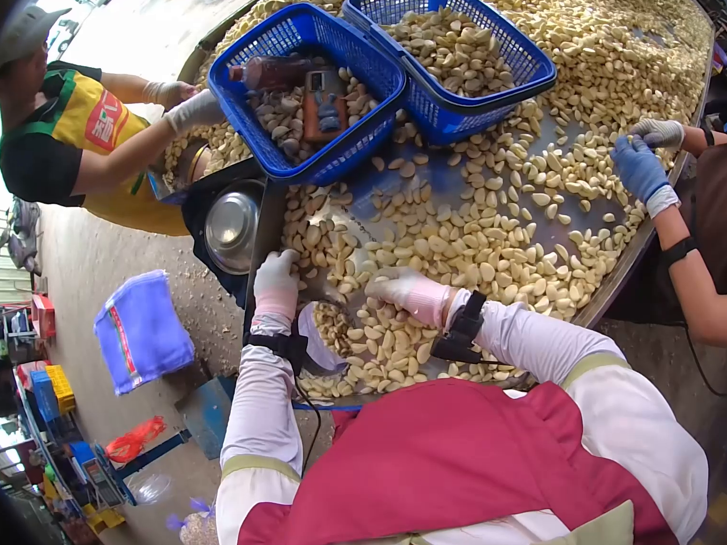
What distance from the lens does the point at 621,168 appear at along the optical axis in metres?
0.312

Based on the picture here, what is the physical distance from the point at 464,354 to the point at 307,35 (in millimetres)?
635

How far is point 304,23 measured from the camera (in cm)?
39.0

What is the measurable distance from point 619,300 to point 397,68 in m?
0.567

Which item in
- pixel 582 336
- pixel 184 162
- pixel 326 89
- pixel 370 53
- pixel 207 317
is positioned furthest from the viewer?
pixel 207 317

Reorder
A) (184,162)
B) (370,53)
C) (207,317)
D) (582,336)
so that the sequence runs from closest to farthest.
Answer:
1. (582,336)
2. (370,53)
3. (184,162)
4. (207,317)

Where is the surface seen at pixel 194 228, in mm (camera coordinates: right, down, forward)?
(-398, -99, 598)

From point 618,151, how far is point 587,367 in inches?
13.85

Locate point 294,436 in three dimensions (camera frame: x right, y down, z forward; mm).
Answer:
(-105, 239, 373)

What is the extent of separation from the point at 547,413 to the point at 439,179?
50.3 cm

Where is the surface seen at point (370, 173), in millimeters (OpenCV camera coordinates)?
(10, -176, 500)

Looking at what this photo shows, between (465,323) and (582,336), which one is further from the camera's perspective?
(465,323)

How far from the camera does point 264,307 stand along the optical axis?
1.469ft

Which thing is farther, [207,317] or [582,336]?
[207,317]

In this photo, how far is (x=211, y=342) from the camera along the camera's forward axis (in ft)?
4.792

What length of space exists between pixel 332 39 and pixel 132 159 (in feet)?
1.771

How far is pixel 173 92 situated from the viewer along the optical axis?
0.523m

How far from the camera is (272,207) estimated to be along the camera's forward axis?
1.617 feet

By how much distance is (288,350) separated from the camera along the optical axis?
0.441m

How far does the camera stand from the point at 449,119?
362 millimetres

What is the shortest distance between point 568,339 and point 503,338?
85mm

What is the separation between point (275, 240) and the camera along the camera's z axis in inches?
20.80

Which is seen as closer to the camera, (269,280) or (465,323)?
(465,323)
